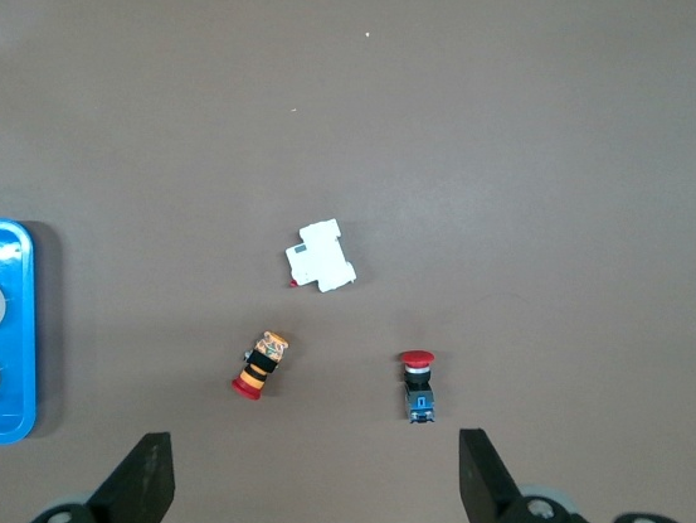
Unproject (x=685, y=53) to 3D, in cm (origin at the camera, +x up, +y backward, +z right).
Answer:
(25.1, -58.3, 40.8)

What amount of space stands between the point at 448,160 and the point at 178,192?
1.080 ft

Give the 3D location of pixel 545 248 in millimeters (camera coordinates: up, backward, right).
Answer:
(15, -590, 240)

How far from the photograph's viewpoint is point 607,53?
584mm

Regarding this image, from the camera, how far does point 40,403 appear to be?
59.4 cm

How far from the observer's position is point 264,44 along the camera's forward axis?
1.917ft

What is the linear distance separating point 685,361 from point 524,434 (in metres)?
0.22

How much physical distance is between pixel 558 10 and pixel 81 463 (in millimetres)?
803

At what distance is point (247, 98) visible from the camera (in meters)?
0.59

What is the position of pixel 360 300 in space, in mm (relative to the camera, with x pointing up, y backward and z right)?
(-47, -592, 15)

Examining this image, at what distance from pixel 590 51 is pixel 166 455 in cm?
64.2

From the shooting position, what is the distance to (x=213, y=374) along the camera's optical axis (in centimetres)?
59.4

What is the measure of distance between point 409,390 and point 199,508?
0.986 feet

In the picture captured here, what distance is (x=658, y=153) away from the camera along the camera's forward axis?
587 millimetres

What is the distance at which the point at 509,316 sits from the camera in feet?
1.94

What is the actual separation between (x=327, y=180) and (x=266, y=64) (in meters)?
0.16

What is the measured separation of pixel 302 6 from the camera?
583 mm

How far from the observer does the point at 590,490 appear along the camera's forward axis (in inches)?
23.44
